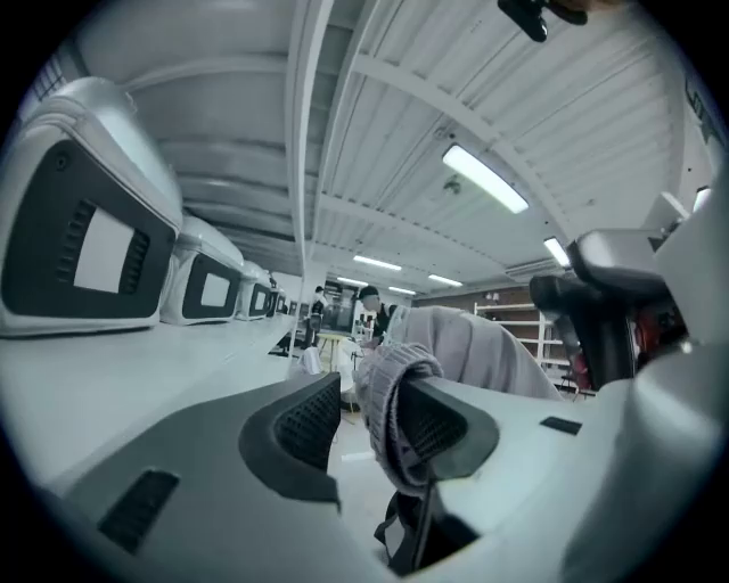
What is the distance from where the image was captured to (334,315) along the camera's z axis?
5060 millimetres

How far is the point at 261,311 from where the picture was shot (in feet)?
2.509

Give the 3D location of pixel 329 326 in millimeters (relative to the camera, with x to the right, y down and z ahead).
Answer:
(-1094, 1122, 5074)

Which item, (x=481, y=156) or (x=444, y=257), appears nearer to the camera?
(x=481, y=156)

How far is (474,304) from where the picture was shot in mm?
4468

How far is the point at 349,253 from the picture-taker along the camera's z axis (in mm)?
4477

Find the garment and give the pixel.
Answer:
(480,349)

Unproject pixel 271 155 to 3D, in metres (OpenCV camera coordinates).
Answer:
(-0.215, -0.306, 0.304)

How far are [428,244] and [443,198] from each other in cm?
136.4

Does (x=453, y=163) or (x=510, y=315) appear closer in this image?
(x=453, y=163)

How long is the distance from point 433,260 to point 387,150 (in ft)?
10.096

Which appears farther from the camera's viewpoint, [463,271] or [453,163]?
[463,271]

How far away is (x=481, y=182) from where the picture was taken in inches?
51.89

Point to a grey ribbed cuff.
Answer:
(392, 402)

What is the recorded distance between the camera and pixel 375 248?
4146 millimetres

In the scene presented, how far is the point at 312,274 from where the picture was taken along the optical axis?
5.093m

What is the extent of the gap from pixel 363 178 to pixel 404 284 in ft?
12.119

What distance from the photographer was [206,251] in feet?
0.987

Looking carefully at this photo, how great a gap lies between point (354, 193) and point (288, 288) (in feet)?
11.714
